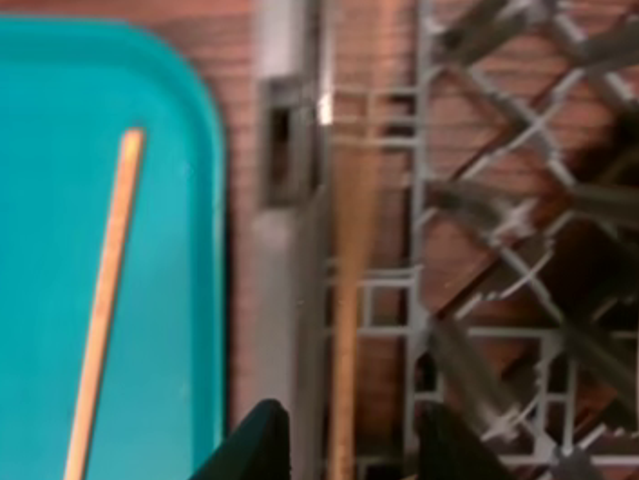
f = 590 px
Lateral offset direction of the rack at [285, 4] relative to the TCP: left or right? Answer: Left.
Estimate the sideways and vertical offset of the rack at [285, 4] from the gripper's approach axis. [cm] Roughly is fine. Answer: Left: 2 cm, up: 6 cm.
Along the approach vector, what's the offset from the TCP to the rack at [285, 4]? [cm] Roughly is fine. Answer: 7 cm.
